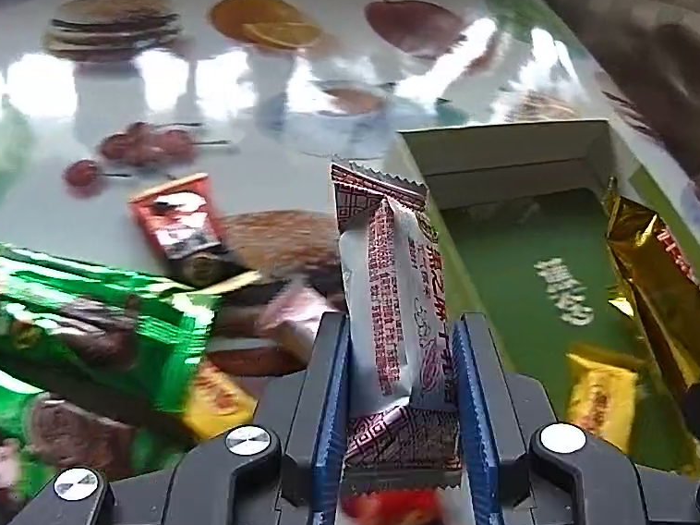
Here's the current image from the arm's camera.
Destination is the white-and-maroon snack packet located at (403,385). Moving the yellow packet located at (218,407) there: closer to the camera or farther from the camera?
closer

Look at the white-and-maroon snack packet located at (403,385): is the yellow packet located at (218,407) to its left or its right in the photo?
left

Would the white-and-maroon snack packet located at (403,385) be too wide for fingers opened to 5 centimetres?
no

